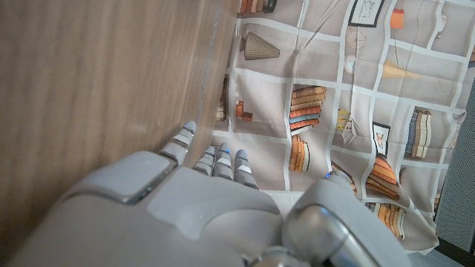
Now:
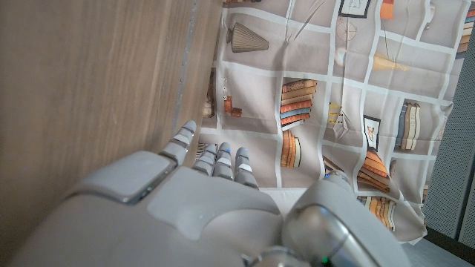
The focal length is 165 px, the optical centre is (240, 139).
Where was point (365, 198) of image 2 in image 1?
[374, 204]
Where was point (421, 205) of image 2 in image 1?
[433, 214]
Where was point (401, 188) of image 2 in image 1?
[411, 196]
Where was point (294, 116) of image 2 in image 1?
[303, 122]
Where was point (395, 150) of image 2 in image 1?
[405, 157]
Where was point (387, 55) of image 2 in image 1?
[397, 64]
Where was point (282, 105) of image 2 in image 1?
[291, 111]
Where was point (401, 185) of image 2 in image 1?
[412, 192]
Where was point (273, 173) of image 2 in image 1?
[281, 177]
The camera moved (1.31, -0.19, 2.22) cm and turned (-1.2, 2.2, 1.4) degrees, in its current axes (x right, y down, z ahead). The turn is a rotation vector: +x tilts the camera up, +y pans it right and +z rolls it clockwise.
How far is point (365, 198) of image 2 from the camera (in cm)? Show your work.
Same point in image 1: (374, 204)
Lens distortion: small
With the camera's turn undone = (374, 204) rotated by (1.2, -2.2, -1.4) degrees = (364, 195)
Shift in y = 195 − 198 = -3 px, too small to triangulate
Depth by eye ≈ 61.0 cm
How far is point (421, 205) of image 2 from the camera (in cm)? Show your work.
Same point in image 1: (433, 214)
Lens distortion: small, but non-square pixels can throw off triangulation
Depth by eye ≈ 62.7 cm
